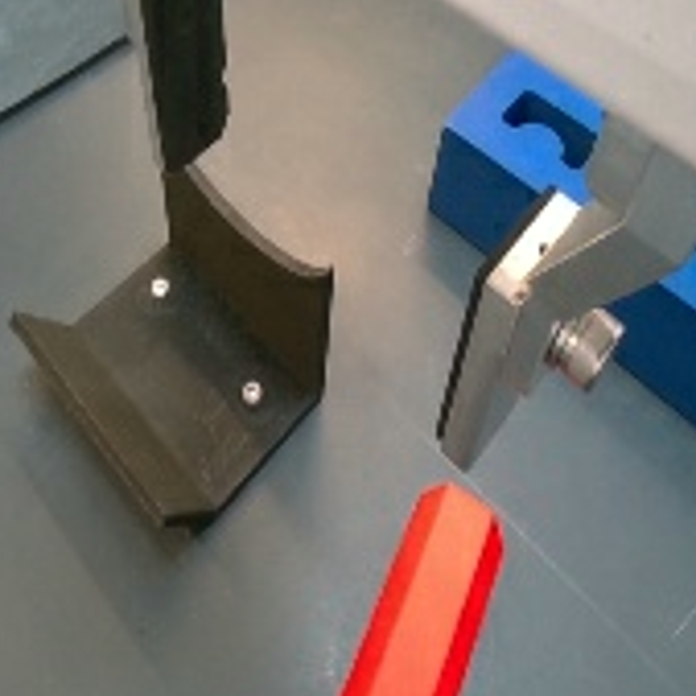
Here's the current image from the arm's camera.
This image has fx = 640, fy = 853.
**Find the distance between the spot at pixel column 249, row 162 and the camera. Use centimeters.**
The spot at pixel column 249, row 162 sits about 42.4 centimeters away.

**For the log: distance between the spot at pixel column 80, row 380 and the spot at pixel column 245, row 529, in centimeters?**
That's roughly 9.6 centimeters.

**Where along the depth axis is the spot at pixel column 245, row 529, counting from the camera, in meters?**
It's about 0.302 meters away.

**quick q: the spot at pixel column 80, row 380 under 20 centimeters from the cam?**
No

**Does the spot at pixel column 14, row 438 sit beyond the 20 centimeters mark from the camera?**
Yes

